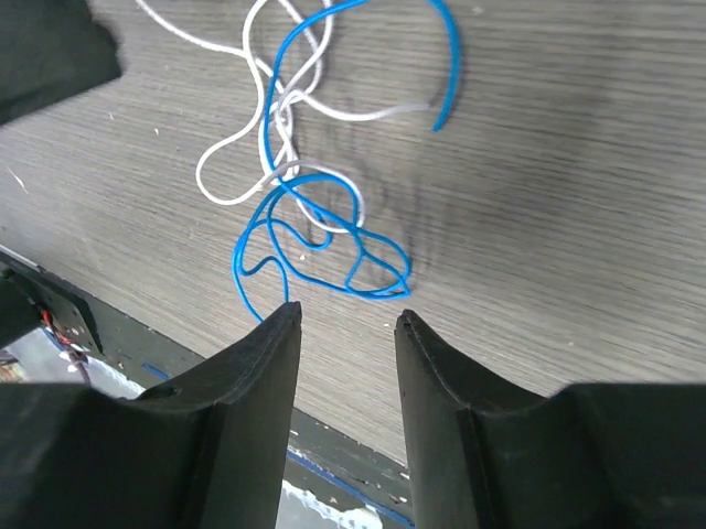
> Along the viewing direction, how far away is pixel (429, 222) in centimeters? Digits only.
15.5
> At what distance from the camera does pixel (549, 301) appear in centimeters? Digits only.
14.6
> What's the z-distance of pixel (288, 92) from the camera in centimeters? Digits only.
14.9
